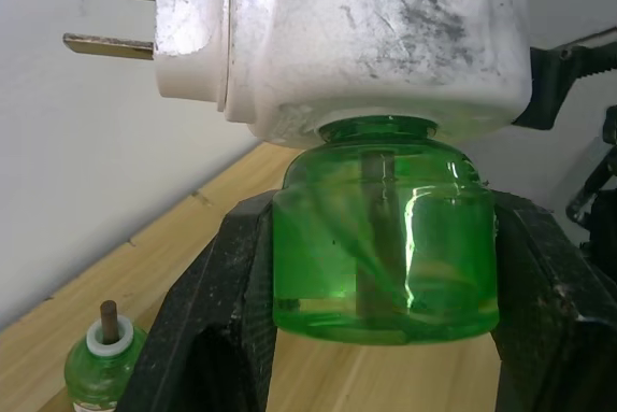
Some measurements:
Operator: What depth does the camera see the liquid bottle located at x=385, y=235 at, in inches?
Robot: 2.7
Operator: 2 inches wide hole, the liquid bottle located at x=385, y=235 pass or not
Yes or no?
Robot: yes
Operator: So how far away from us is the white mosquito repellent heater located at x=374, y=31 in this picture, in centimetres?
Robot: 6.5
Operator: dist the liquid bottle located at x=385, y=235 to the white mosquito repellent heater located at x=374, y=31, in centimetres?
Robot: 3.2
